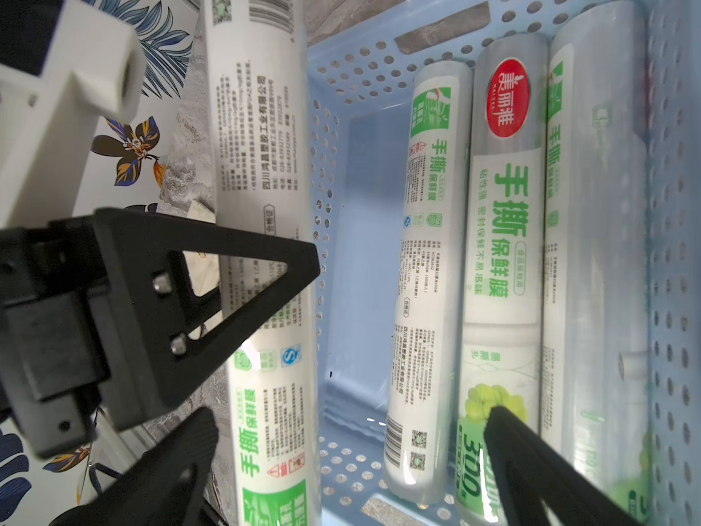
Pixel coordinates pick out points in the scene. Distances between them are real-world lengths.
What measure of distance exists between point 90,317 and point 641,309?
0.24 metres

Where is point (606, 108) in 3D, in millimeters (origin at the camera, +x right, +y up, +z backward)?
(149, 84, -167)

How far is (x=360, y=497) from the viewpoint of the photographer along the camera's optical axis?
0.21 m

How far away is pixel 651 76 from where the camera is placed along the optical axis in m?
0.16

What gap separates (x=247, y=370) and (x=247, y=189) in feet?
0.25

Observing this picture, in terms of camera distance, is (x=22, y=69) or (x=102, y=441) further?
(x=102, y=441)

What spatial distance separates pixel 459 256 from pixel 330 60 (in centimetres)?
19.4

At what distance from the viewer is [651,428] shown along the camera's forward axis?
0.15 meters

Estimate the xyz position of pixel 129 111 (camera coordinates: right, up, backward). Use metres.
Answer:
(-0.088, 0.056, -0.118)

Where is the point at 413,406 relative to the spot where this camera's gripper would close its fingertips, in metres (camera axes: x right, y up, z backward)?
(0.042, -0.044, -0.111)

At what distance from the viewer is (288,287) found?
0.12 meters

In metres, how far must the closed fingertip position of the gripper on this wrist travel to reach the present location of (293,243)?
0.07

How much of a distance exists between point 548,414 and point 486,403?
0.112 ft

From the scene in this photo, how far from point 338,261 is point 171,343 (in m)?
0.22

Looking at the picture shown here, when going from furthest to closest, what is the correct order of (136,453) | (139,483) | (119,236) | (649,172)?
1. (136,453)
2. (649,172)
3. (119,236)
4. (139,483)

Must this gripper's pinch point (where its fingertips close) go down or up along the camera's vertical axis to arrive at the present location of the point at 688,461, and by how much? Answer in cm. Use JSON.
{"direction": "down", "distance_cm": 2.7}

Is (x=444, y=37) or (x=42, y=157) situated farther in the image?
(x=444, y=37)

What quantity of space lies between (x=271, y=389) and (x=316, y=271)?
5.6 centimetres

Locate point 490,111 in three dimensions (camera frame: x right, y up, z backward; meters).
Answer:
(0.098, 0.098, -0.202)

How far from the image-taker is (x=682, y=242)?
127 millimetres

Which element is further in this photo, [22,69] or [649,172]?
[649,172]

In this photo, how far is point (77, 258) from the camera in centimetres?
9.9

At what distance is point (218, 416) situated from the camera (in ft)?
1.27

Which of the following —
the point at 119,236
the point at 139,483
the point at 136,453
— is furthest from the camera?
the point at 136,453

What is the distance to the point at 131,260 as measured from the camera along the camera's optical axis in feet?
0.29

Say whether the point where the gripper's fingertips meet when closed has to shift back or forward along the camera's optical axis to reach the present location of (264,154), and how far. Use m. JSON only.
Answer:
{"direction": "forward", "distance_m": 0.033}

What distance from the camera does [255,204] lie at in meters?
0.13
